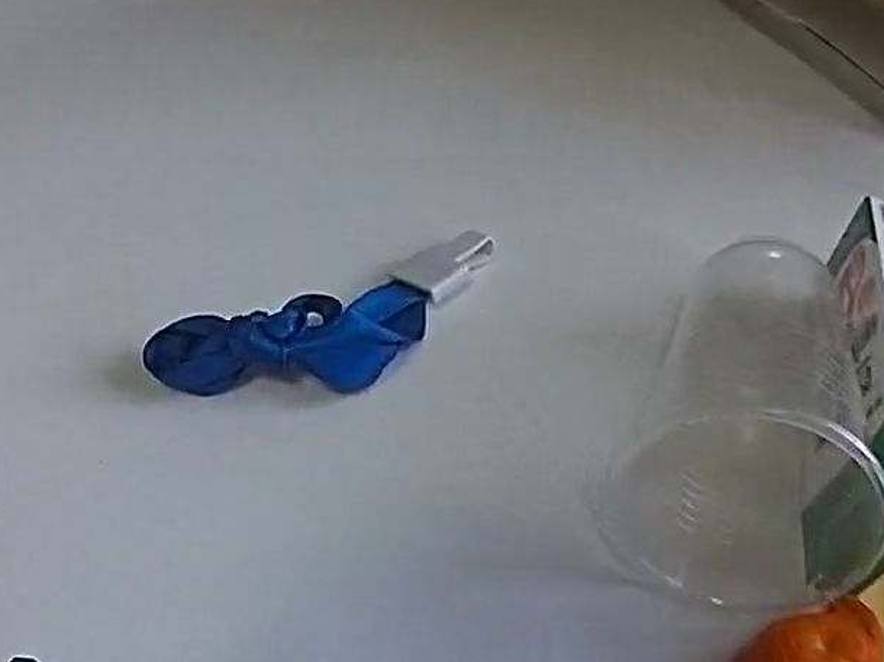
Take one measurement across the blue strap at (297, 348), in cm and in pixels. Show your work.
Physical size ≈ 8.2 cm
Edges: (148, 371), (423, 329)
Apparent size = √((423 - 148)² + (371 - 329)²) = 278 px
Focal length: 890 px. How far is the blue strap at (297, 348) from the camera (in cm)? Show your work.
Depth = focal length × physical size / apparent size = 890 × 8.2 / 278 = 26.3 cm
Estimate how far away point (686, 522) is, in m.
0.235
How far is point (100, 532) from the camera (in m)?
0.222
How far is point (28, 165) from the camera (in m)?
0.316
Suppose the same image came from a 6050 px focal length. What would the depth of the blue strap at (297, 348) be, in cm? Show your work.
Depth = focal length × physical size / apparent size = 6050 × 8.2 / 278 = 178.5 cm
